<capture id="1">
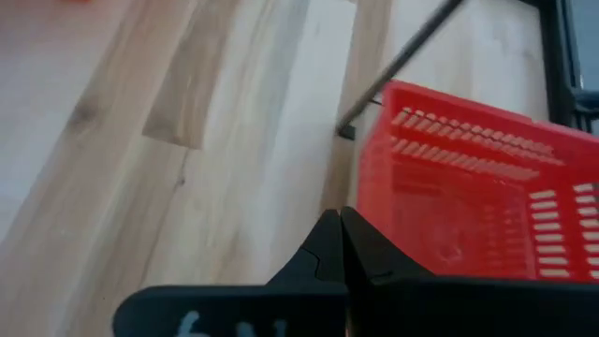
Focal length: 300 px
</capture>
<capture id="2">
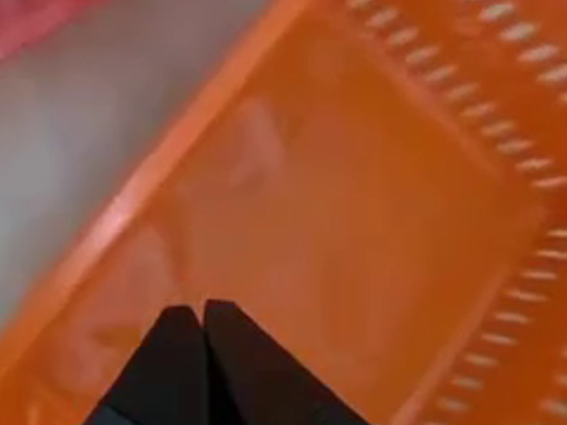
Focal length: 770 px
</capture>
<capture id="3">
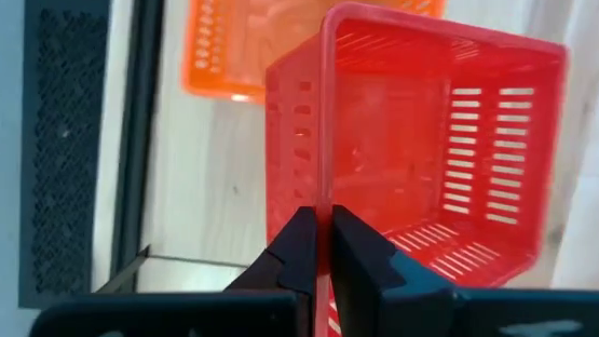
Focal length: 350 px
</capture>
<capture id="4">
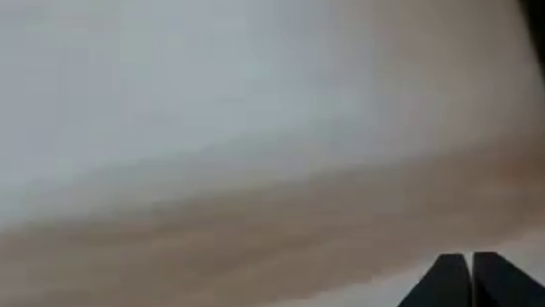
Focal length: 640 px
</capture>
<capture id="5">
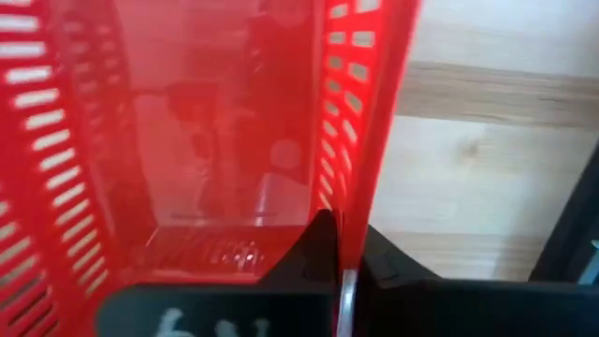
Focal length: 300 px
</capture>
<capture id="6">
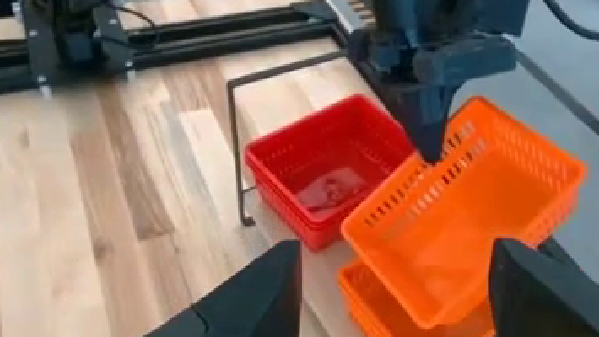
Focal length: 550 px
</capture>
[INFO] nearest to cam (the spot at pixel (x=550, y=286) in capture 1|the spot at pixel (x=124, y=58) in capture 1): the spot at pixel (x=550, y=286) in capture 1
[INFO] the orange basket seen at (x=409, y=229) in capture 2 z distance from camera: 27.2 cm
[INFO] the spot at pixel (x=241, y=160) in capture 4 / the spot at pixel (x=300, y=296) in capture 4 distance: 3.9 cm
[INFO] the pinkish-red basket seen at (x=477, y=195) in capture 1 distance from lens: 20.5 cm
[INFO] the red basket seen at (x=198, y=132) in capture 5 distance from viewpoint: 12.6 cm
